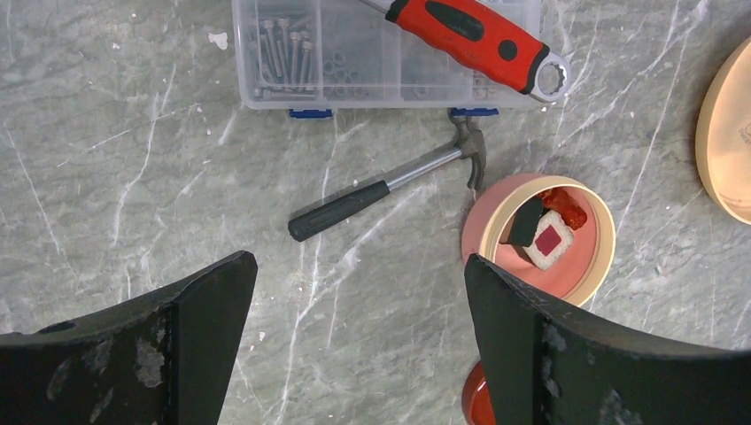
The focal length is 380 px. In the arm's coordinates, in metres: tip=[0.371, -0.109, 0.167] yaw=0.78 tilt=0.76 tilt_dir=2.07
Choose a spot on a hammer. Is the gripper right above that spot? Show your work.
Hammer: at (335, 212)
Going straight down, the gripper lands at: (317, 206)
Error right in the image ≈ 0.013 m
Error up in the image ≈ -0.004 m
Image right, in the arm's axes = (cos(yaw), sin(yaw)) = (cos(0.78), sin(0.78)) = (0.711, 0.703)
Image up, in the arm's axes = (-sin(yaw), cos(yaw)) = (-0.703, 0.711)
Move = error right * image right + error up * image up = 0.013 * (0.711, 0.703) + (-0.004) * (-0.703, 0.711) = (0.012, 0.006) m
New position = tip + move = (0.371, -0.109) + (0.012, 0.006) = (0.383, -0.103) m
Length of the move = sqrt(0.012^2 + 0.006^2) = 0.013 m
Lined up (within 0.02 m)? 0.013 < 0.02, so yes
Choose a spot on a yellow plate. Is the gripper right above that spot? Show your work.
Yellow plate: at (723, 130)
Going straight down, the gripper lands at: (317, 206)
Error right in the image ≈ 0.391 m
Error up in the image ≈ 0.066 m
Image right, in the arm's axes = (cos(yaw), sin(yaw)) = (cos(0.78), sin(0.78)) = (0.711, 0.703)
Image up, in the arm's axes = (-sin(yaw), cos(yaw)) = (-0.703, 0.711)
Move = error right * image right + error up * image up = 0.391 * (0.711, 0.703) + 0.066 * (-0.703, 0.711) = (0.232, 0.322) m
New position = tip + move = (0.371, -0.109) + (0.232, 0.322) = (0.603, 0.213) m
Length of the move = sqrt(0.232^2 + 0.322^2) = 0.397 m
Lined up (within 0.02 m)? 0.397 >= 0.02, so no
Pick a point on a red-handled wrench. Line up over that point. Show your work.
Red-handled wrench: at (457, 26)
Going straight down, the gripper lands at: (317, 206)
Error right in the image ≈ 0.079 m
Error up in the image ≈ 0.117 m
Image right, in the arm's axes = (cos(yaw), sin(yaw)) = (cos(0.78), sin(0.78)) = (0.711, 0.703)
Image up, in the arm's axes = (-sin(yaw), cos(yaw)) = (-0.703, 0.711)
Move = error right * image right + error up * image up = 0.079 * (0.711, 0.703) + 0.117 * (-0.703, 0.711) = (-0.026, 0.139) m
New position = tip + move = (0.371, -0.109) + (-0.026, 0.139) = (0.345, 0.030) m
Length of the move = sqrt((-0.026)^2 + 0.139^2) = 0.141 m
Lined up already (within 0.02 m)? 0.141 >= 0.02, so no
